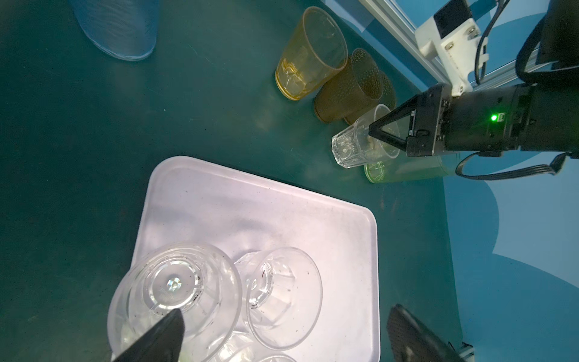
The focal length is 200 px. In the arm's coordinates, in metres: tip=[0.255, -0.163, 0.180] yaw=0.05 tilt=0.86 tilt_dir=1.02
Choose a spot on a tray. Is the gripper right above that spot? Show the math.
Tray: at (218, 205)
Going straight down, the gripper lands at: (224, 285)
Gap right in the picture ≈ 0.010 m, after correcting for the viewing angle (in raw pixels, the point is left of the landing spot)
Gap up in the picture ≈ 0.074 m
Picture right, in the arm's axes = (cos(yaw), sin(yaw)) = (cos(0.05), sin(0.05)) = (0.999, 0.050)
Picture up, in the arm's axes = (-sin(yaw), cos(yaw)) = (-0.050, 0.999)
Move = gap right * picture right + gap up * picture up = 0.010 * (0.999, 0.050) + 0.074 * (-0.050, 0.999) = (0.006, 0.074) m
New position = tip + move = (0.255, -0.163) + (0.006, 0.074) = (0.261, -0.089) m
Length of the move = sqrt(0.006^2 + 0.074^2) = 0.074 m
Lined up (within 0.02 m)? 0.074 >= 0.02, so no
